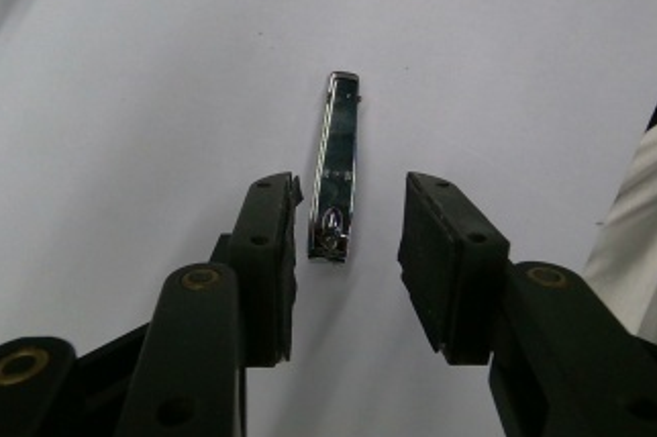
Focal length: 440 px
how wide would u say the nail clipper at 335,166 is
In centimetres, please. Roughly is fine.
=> It measures about 1 centimetre.
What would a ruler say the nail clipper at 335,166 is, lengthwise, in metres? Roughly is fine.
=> About 0.06 metres, I think.
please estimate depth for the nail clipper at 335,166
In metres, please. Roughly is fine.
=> About 0.13 metres.
